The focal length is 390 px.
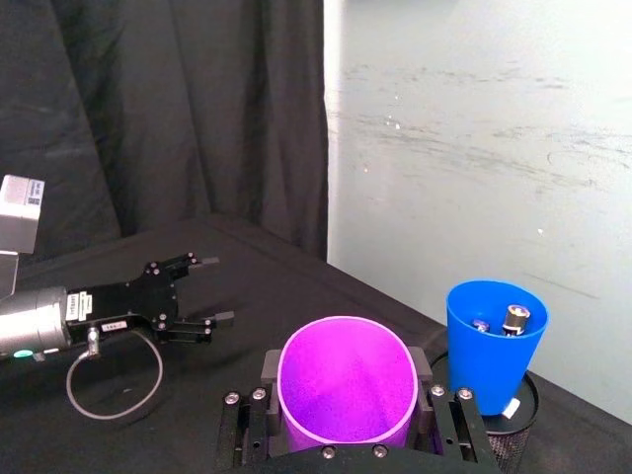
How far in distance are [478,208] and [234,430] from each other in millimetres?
717

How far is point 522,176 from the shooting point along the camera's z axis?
66.4 cm

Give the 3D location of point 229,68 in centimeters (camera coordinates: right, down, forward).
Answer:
(-17.4, -34.4, 78.6)

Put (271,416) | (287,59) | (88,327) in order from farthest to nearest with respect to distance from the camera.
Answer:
(287,59)
(88,327)
(271,416)

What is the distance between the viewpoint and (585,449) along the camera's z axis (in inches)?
13.98

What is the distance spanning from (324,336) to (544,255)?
65.2cm

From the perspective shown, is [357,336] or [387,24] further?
[387,24]

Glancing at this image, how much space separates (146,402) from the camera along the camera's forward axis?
415 mm

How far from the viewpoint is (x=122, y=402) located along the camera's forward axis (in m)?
0.41

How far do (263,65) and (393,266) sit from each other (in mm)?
551

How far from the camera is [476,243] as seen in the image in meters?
0.77

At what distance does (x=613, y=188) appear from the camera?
0.57 meters

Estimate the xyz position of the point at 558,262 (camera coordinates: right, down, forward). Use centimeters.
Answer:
(41.8, 4.2, 66.3)

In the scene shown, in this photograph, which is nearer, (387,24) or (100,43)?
(100,43)

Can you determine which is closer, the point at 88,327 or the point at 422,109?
the point at 88,327

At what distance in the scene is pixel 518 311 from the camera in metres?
0.27

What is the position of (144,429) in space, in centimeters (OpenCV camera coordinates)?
(-17.1, 19.2, 38.6)

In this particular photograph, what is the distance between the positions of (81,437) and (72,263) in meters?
0.41

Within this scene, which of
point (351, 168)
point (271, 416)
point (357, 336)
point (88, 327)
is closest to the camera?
point (271, 416)

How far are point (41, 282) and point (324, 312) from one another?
0.48 m

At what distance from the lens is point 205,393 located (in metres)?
0.43

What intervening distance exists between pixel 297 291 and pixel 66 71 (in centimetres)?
52.9

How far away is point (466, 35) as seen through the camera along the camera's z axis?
2.166 feet
